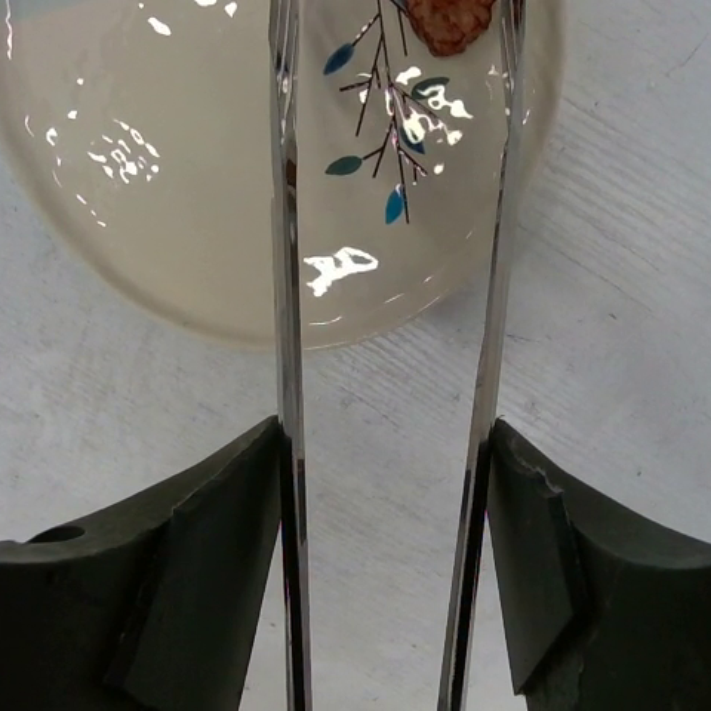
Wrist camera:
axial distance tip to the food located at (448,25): 0.12 m
